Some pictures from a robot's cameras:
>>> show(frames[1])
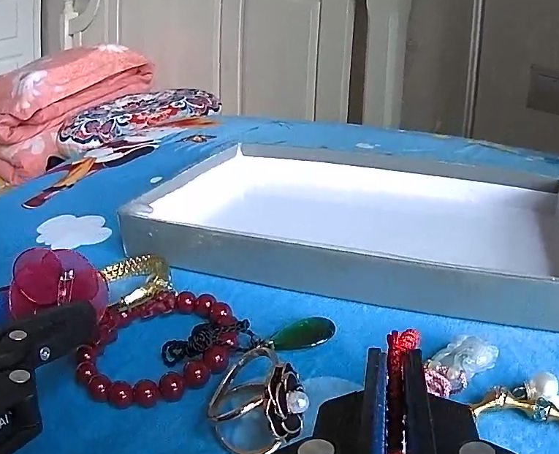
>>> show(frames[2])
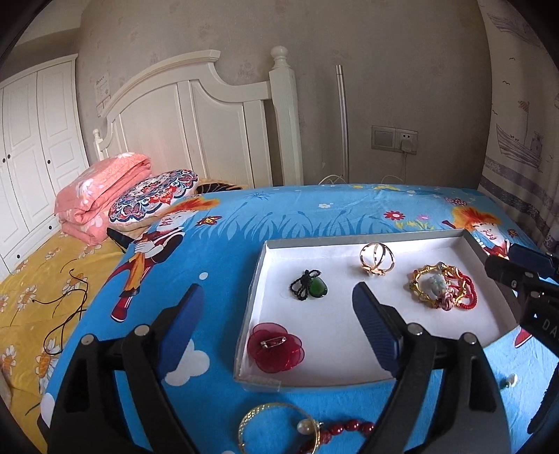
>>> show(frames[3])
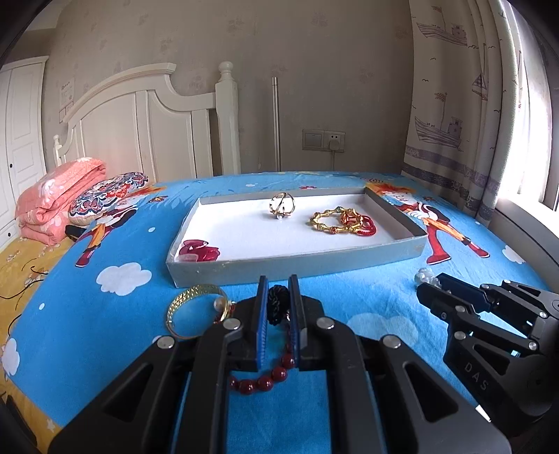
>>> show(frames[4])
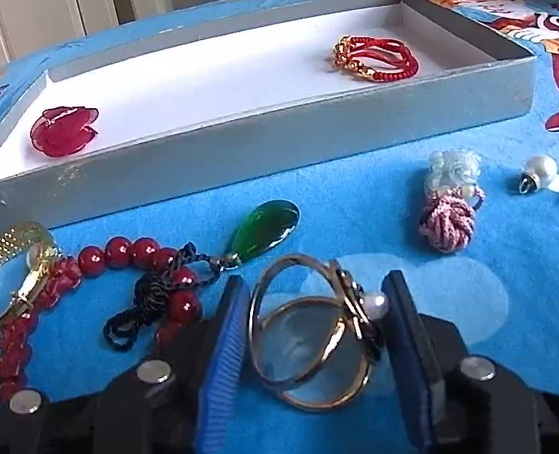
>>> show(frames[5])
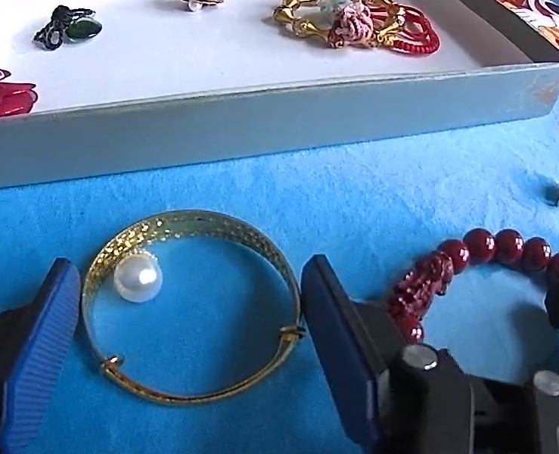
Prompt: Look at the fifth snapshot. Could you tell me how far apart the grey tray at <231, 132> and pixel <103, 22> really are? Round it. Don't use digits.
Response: Five inches

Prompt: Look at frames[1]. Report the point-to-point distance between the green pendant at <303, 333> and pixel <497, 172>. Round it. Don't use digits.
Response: Nine inches

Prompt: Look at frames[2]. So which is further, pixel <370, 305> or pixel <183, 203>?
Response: Pixel <183, 203>

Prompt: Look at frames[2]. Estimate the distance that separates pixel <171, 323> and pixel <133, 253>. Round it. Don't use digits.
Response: Thirteen inches

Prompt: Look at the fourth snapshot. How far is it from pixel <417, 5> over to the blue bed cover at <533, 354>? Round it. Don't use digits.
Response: Eleven inches

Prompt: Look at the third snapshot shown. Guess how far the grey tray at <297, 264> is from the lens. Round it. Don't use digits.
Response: Eight inches

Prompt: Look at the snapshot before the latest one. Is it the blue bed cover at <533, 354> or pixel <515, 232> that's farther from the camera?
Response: Pixel <515, 232>

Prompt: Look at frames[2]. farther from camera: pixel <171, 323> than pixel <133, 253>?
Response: No

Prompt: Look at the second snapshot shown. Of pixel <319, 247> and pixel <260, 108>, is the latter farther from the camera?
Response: Yes

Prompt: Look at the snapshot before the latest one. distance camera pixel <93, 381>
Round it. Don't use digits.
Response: Five inches

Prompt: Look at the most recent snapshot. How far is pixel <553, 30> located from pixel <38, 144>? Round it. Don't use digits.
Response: Fourteen inches

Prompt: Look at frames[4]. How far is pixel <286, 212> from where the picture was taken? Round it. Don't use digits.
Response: Seven inches

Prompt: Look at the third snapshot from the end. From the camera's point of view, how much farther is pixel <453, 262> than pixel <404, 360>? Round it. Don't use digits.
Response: Seven inches

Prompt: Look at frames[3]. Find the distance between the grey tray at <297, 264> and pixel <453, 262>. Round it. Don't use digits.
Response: Nine inches

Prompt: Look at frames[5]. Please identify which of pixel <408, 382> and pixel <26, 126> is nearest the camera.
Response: Pixel <408, 382>

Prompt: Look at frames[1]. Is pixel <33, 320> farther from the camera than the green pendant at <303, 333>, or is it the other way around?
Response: The green pendant at <303, 333>

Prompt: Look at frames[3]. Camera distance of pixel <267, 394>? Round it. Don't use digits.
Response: Four inches

